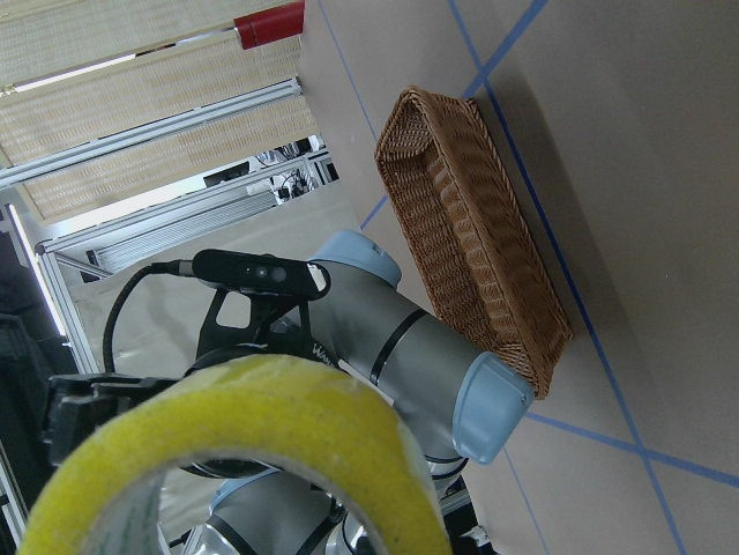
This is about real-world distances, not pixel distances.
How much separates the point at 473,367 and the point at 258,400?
315 mm

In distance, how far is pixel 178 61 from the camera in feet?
5.35

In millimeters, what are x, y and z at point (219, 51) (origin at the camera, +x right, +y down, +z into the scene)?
(-464, -694, 1649)

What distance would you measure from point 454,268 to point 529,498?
17.49 inches

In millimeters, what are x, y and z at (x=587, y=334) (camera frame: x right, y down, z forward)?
(216, 59, 530)

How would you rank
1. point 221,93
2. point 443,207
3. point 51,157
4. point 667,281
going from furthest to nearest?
point 221,93 → point 51,157 → point 443,207 → point 667,281

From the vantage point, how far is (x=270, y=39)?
112.8cm

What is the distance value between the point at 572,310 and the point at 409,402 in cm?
21.9

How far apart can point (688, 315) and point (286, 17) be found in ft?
3.26

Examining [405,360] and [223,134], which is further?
[223,134]

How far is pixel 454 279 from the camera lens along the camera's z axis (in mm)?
729

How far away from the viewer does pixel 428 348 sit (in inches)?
16.89

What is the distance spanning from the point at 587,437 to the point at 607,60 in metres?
0.42

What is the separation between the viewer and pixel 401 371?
422mm

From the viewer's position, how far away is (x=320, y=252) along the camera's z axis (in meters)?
0.52

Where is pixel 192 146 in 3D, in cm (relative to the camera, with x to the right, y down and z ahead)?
(-57.4, -41.8, 172.2)

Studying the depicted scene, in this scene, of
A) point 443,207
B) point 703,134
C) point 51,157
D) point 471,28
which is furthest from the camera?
point 51,157

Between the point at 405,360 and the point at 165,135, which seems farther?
the point at 165,135

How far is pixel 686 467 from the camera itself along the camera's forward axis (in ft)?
1.52

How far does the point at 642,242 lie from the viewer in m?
0.41

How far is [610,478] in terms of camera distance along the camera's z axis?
0.60m

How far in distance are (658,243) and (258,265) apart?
290 mm

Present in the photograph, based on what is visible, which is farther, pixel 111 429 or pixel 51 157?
pixel 51 157
